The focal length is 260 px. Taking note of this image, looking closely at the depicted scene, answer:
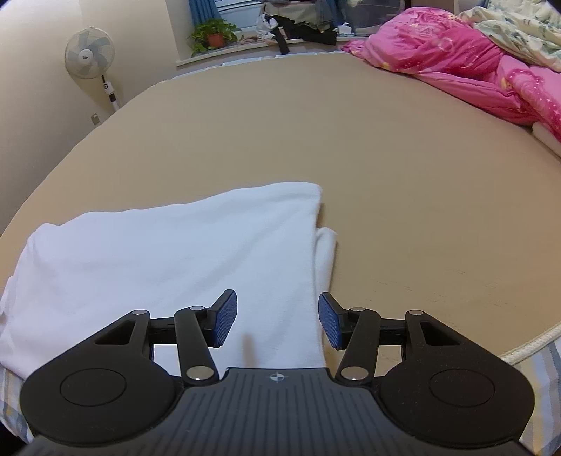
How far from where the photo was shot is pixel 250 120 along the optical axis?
1.746ft

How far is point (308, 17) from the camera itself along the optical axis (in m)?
1.529

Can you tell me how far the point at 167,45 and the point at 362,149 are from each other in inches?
77.69

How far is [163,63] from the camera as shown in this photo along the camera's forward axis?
157.7cm

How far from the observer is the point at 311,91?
0.645 metres

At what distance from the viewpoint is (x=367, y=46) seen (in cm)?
87.0

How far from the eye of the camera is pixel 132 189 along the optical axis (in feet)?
1.324

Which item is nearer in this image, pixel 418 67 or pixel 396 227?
pixel 396 227

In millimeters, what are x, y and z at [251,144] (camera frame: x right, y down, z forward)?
(-50, -160, 444)

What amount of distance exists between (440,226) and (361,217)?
9.6 cm

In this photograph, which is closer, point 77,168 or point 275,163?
point 275,163

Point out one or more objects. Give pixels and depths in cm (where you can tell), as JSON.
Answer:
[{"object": "potted plant", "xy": [214, 33], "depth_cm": 168.3}, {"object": "pink quilt", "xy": [455, 66], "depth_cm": 58.6}, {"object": "pale floral blanket", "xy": [518, 27]}, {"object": "standing fan", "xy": [89, 58], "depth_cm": 115.5}]

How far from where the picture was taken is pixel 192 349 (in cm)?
6.8

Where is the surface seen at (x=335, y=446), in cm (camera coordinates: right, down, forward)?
(1.0, 4.0, 3.6)

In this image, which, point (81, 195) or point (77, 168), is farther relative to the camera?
point (77, 168)

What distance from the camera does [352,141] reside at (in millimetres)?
414

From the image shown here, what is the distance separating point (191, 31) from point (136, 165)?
84.93 inches

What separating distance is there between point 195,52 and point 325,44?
41.99 inches
